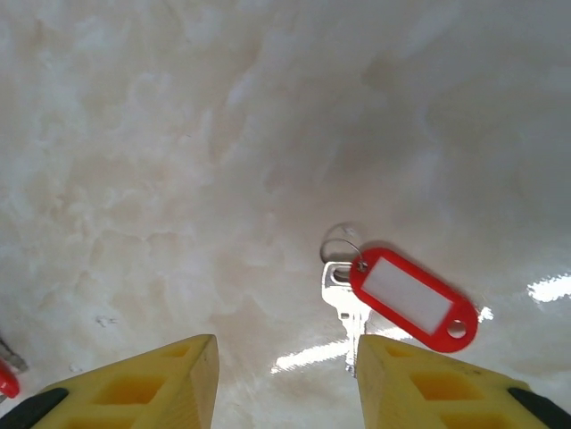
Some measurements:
<question>Between the point at (x=551, y=204) and the red-tagged key located at (x=412, y=298), what's closest to the camera?
[A] the point at (x=551, y=204)
[B] the red-tagged key located at (x=412, y=298)</question>
<answer>A</answer>
<question>How far is the point at (x=551, y=204) away from the red-tagged key located at (x=412, y=298)?
[A] 111 mm
[B] 54 mm</question>
<answer>B</answer>
<question>In the actual world, the point at (x=262, y=376) is how far from the point at (x=441, y=309)?
[A] 143 mm
[B] 372 mm
[C] 231 mm
[D] 89 mm</question>
<answer>D</answer>
<question>closer one? the point at (x=245, y=383) / the point at (x=411, y=351)
[A] the point at (x=411, y=351)
[B] the point at (x=245, y=383)</question>
<answer>A</answer>
